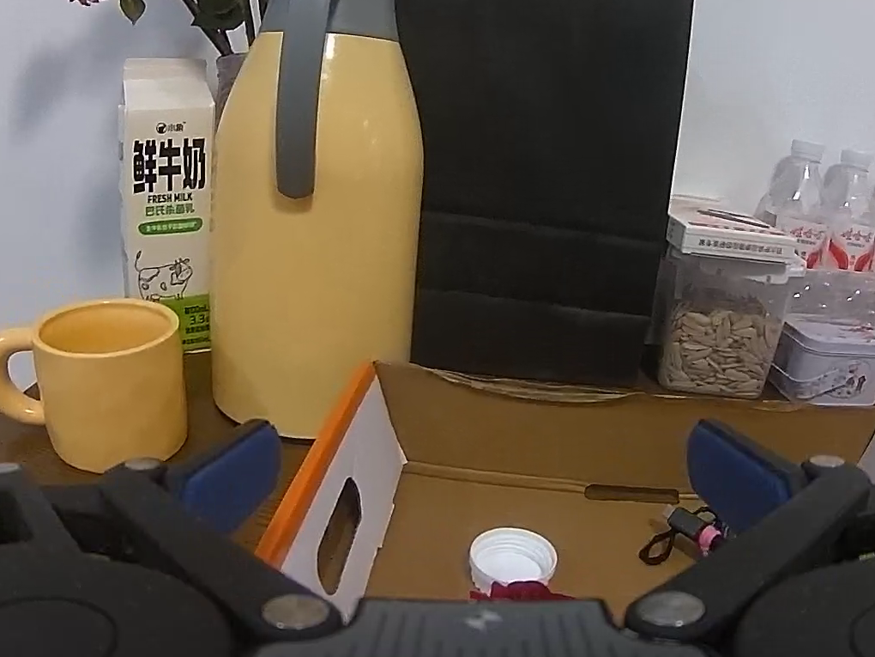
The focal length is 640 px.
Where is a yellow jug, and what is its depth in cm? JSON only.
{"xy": [319, 136], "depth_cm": 34.0}
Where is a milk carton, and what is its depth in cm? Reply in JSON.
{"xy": [167, 101], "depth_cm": 42.9}
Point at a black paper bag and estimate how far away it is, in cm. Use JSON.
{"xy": [548, 86], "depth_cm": 48.1}
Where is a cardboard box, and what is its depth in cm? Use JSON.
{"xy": [419, 462], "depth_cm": 36.7}
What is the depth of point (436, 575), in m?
0.283
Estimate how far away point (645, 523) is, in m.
0.338
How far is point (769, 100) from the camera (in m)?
0.583
